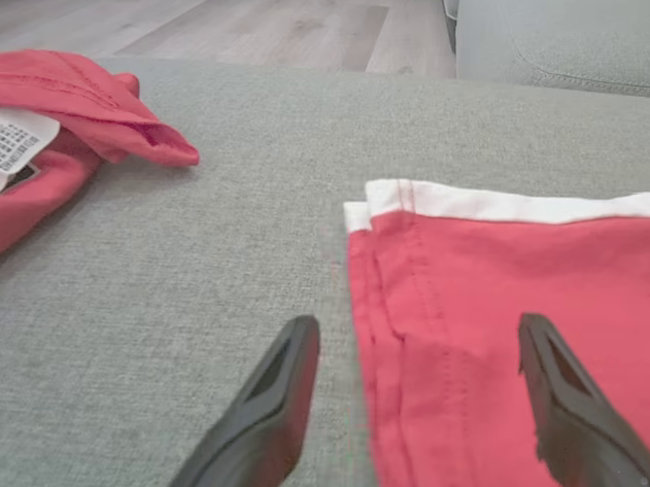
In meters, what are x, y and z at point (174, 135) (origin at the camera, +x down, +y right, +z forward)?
(-0.048, -0.065, 0.245)

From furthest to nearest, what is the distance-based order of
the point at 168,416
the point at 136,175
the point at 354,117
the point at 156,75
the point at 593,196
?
the point at 156,75
the point at 354,117
the point at 136,175
the point at 593,196
the point at 168,416

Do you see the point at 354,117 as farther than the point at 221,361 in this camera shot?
Yes

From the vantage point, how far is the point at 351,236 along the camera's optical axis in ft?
0.648

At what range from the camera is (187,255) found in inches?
7.88

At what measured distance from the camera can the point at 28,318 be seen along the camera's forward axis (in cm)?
18.0

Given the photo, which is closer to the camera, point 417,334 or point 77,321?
point 417,334

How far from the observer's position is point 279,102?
0.323 m

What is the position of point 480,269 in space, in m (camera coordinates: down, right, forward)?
(0.009, 0.056, 0.177)

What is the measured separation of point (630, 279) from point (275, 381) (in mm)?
143

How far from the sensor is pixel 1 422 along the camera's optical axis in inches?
5.94

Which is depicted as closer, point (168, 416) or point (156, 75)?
point (168, 416)

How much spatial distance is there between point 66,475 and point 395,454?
0.280 feet

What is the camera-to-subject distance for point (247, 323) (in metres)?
0.171

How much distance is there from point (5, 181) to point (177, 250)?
7.3 cm

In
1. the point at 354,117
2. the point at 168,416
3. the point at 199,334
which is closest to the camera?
the point at 168,416

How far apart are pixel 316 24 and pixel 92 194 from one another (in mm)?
1881

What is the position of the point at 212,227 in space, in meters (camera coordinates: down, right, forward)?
(-0.006, -0.043, 0.213)

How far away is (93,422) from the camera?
0.148m

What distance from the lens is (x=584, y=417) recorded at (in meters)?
0.069

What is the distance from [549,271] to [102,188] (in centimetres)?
19.2

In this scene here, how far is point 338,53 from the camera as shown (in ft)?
5.490

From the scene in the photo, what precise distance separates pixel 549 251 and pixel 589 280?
0.058ft
